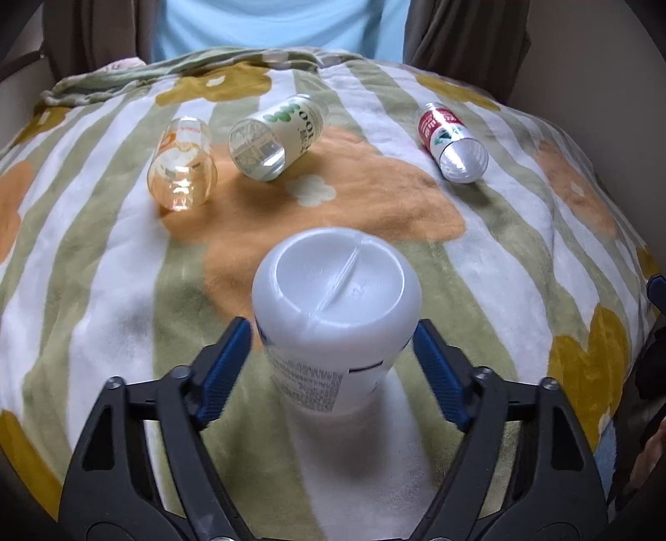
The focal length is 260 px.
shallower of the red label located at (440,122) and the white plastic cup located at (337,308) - the white plastic cup
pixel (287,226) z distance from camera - 184 mm
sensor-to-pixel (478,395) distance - 62 mm
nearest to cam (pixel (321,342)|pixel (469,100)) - pixel (321,342)
